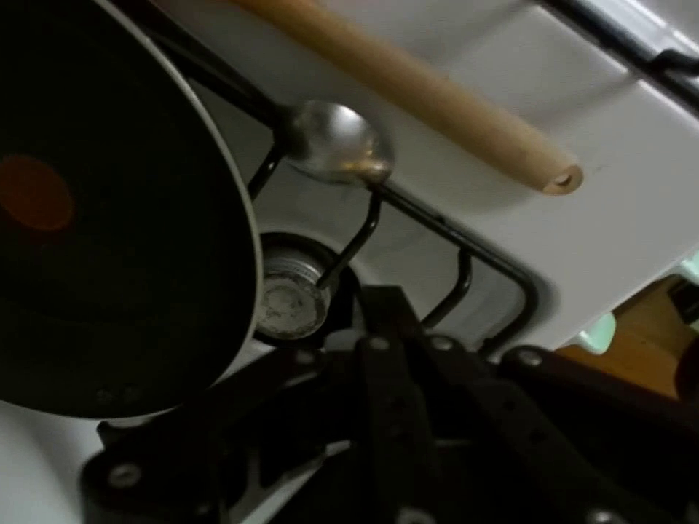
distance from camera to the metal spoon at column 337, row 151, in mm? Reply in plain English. Relative to the camera, the metal spoon at column 337, row 151 sits at a depth of 257 mm.
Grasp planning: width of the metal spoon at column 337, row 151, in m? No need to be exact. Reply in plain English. The physical width of the metal spoon at column 337, row 151 comes out to 0.04 m.
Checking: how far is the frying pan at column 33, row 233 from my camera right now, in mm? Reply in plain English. The camera is separated from the frying pan at column 33, row 233 by 314 mm.
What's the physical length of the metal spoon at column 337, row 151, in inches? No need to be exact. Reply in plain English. Based on the photo, the length of the metal spoon at column 337, row 151 is estimated at 2 in.
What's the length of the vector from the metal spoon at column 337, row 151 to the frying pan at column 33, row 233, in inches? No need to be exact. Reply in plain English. Measured in 3D, the distance from the metal spoon at column 337, row 151 to the frying pan at column 33, row 233 is 7 in.
